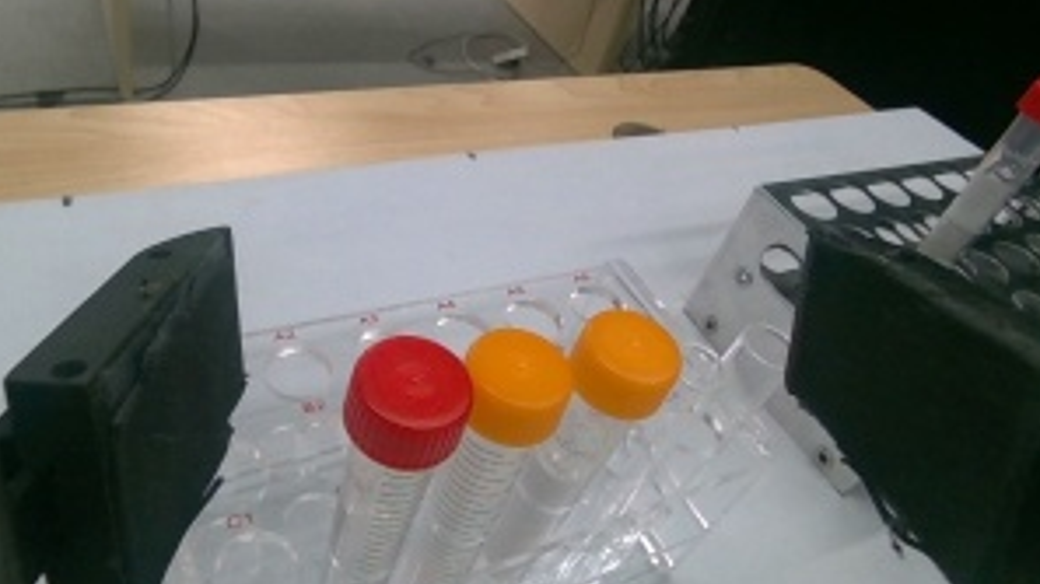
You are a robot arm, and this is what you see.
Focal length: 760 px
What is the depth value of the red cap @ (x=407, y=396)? 4.8 inches
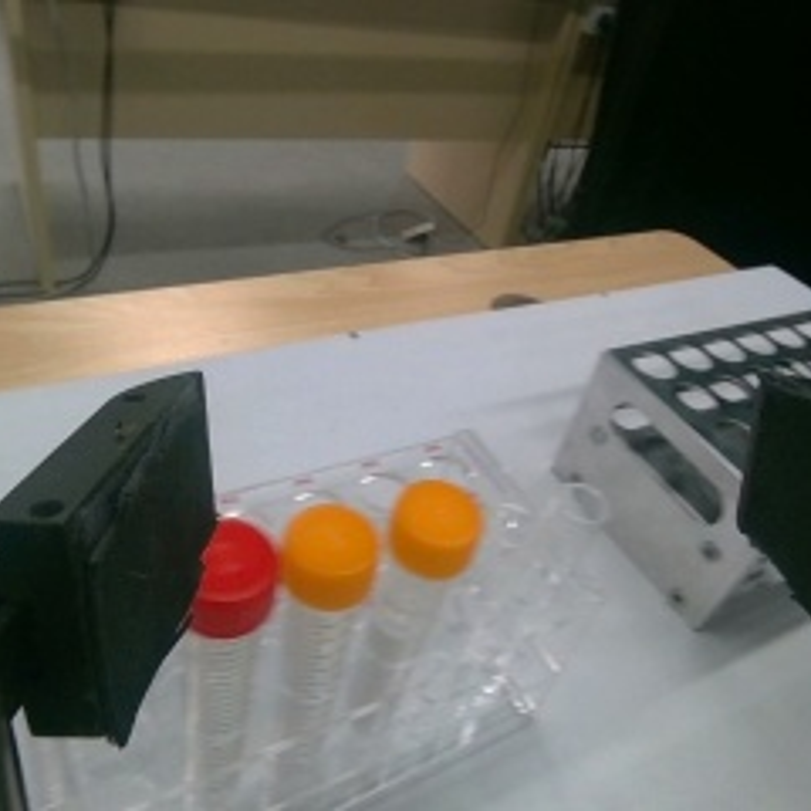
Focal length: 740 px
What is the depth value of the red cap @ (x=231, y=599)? 5.2 inches
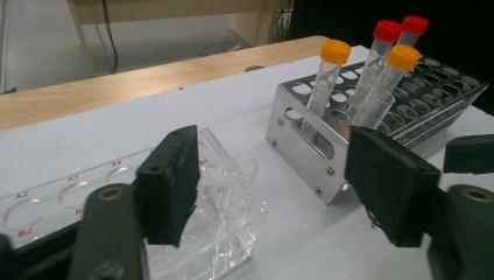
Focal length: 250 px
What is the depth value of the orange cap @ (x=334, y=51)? 7.3 inches
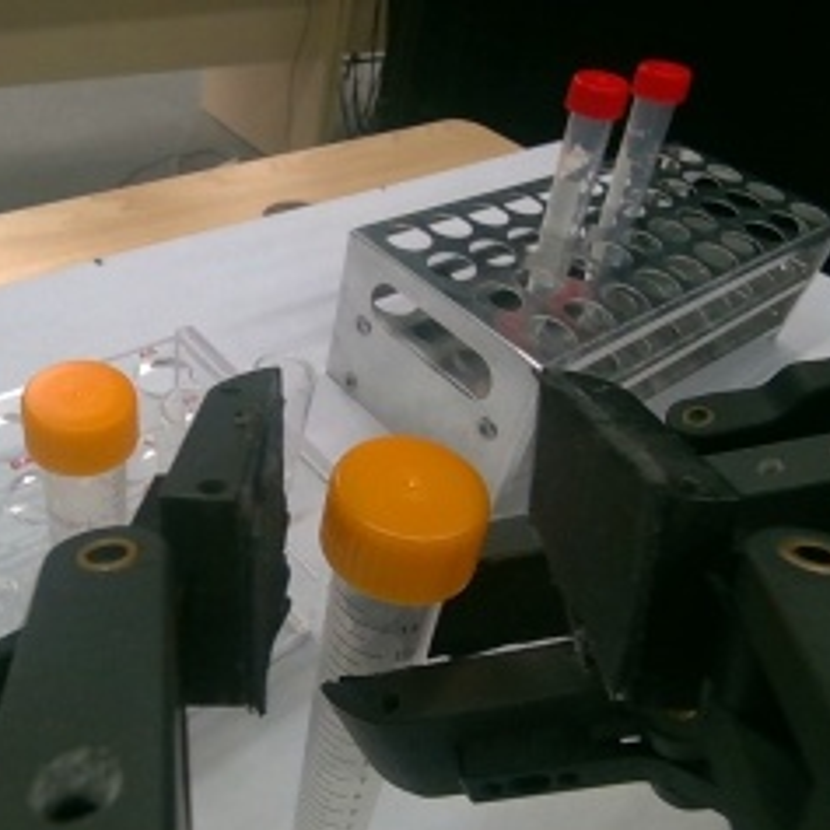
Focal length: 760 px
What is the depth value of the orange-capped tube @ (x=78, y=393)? 5.5 inches
